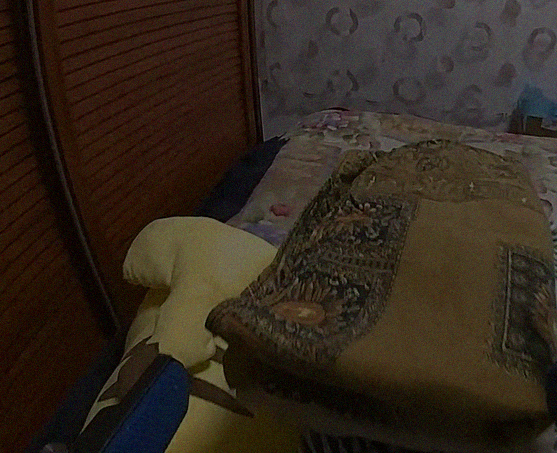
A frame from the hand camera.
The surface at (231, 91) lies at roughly 111.1 cm from the camera.
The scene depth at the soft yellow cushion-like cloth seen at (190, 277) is 41.9 cm.
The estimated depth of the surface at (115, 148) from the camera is 71.5 cm.
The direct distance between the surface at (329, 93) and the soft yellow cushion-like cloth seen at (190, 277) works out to 181.6 cm.
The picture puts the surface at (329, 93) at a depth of 206.1 cm.
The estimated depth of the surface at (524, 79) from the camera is 168.2 cm.
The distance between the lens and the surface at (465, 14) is 164.9 cm.
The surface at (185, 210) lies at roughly 95.7 cm from the camera.
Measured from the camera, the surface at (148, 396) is 9.7 cm away.
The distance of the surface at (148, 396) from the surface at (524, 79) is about 208.6 cm.
